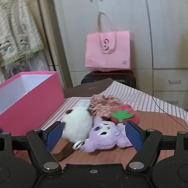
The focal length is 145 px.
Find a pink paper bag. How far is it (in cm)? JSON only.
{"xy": [108, 50], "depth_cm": 93.1}
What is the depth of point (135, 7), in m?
0.833
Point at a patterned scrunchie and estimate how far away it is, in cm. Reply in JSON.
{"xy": [104, 103], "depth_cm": 38.5}
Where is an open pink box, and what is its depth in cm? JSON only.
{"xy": [23, 107], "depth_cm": 32.9}
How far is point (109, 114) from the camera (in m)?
0.348
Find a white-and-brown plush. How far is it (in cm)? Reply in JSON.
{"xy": [78, 124], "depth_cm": 29.4}
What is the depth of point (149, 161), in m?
0.060
